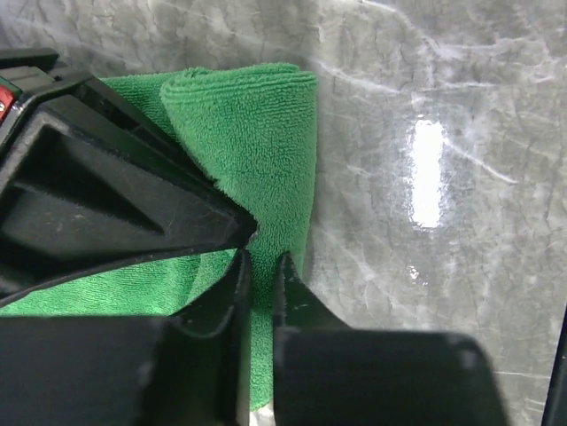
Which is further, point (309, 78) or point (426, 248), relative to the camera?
point (426, 248)

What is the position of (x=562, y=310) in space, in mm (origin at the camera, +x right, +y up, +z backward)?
(134, -46, -165)

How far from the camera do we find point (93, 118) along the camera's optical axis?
3.98 inches

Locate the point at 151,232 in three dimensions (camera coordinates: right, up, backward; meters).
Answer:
(-0.046, -0.006, -0.123)

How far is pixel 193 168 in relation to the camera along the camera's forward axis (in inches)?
5.22

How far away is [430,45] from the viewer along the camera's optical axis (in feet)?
0.451

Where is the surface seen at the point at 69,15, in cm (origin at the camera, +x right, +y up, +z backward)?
(-9.7, 9.1, -15.6)

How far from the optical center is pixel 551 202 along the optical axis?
15.0 cm

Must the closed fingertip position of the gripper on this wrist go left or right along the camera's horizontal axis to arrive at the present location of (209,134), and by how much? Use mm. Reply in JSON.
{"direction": "left", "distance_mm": 20}

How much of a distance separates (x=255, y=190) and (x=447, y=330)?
127 mm

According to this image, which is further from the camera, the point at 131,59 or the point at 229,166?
the point at 131,59

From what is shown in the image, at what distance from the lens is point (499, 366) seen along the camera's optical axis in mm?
180

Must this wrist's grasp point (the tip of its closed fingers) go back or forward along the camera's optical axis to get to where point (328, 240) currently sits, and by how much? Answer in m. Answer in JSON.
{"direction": "forward", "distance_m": 0.023}

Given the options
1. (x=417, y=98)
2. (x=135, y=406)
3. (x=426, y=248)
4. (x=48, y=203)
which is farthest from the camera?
(x=426, y=248)

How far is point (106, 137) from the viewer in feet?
0.328

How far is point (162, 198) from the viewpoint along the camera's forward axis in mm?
119

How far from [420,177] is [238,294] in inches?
4.06

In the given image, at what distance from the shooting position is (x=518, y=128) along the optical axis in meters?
0.142

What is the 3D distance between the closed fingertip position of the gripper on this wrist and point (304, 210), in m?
0.026

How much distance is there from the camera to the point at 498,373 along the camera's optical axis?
7.13 inches

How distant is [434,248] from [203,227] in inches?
4.29

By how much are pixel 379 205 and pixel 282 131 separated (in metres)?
0.065

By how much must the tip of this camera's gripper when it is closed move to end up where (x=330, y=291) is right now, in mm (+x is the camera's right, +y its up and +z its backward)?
(31, -22, -32)

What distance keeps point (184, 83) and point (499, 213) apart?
143 mm

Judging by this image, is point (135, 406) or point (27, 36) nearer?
point (135, 406)

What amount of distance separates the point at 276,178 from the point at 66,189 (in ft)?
0.228

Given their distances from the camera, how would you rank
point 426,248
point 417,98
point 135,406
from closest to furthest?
point 135,406 → point 417,98 → point 426,248
